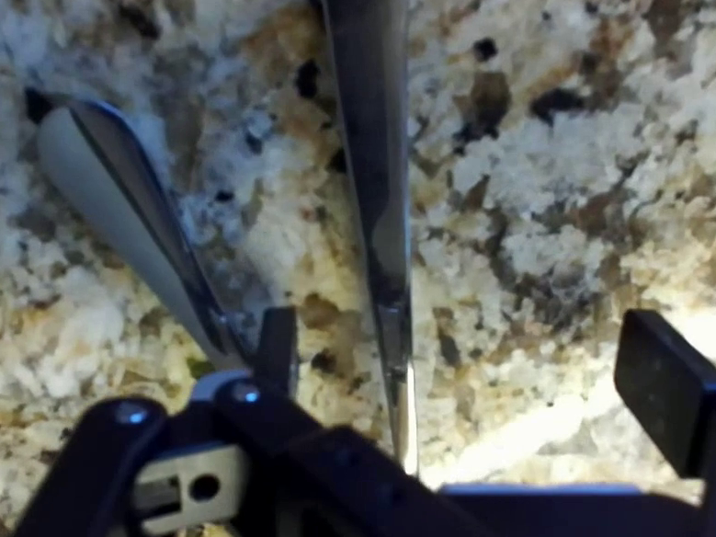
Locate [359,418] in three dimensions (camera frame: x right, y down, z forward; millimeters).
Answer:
(0, 40, 176)

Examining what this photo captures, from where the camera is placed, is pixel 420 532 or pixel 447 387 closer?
pixel 420 532

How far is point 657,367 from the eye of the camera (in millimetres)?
144

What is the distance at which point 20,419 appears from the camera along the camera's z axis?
165mm

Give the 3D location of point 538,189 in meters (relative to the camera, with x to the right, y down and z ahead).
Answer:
(0.043, -0.019, 0.164)

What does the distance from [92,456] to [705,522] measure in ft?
0.269

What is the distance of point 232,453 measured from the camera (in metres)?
0.110

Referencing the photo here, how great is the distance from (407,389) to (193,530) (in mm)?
70

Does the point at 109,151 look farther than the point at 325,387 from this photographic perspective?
No

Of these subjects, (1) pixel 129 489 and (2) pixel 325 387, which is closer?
(1) pixel 129 489

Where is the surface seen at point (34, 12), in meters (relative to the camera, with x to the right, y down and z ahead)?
(-0.068, -0.054, 0.141)

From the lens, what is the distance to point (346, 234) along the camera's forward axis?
0.531ft

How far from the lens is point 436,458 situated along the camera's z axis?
0.182 meters

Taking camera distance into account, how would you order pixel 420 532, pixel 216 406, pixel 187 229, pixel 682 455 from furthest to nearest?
pixel 187 229, pixel 682 455, pixel 216 406, pixel 420 532

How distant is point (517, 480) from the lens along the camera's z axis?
7.35 inches

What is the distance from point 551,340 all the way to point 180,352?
95 millimetres

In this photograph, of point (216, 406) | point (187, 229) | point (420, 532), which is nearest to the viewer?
point (420, 532)

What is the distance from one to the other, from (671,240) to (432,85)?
0.073 m

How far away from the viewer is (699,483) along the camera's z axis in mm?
192

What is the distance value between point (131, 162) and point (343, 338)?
0.215 ft

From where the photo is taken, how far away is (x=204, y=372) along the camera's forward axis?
6.58 inches

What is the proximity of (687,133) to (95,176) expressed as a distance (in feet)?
0.450

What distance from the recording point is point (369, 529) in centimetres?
7.9
